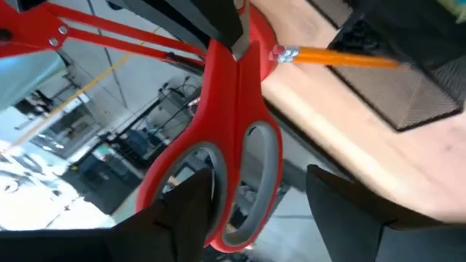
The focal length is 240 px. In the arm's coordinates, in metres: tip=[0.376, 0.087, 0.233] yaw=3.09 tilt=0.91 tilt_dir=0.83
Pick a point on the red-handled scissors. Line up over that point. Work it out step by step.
Red-handled scissors: at (233, 138)
Spot straight below the gripper: (256, 174)
Offset right in the picture ≈ -0.015 m
Offset up in the picture ≈ 0.016 m
Picture right, in the arm's axes = (cos(yaw), sin(yaw)) = (cos(3.09), sin(3.09)) = (-0.999, 0.052)
Picture up, in the arm's axes = (-sin(yaw), cos(yaw)) = (-0.052, -0.999)
Move = offset right × picture right + offset up × picture up = -0.015 × (-0.999, 0.052) + 0.016 × (-0.052, -0.999) = (0.014, -0.017) m
Target = tip + move = (0.376, 0.087) + (0.014, -0.017) = (0.390, 0.070) m
Distance to move = √(0.014² + (-0.017)²) = 0.022 m
Lined up to begin with (within 0.02 m)? 0.022 ≥ 0.02, so no
